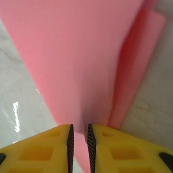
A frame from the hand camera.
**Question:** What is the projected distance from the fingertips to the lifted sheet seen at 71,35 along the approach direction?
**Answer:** That'd be 12 millimeters.

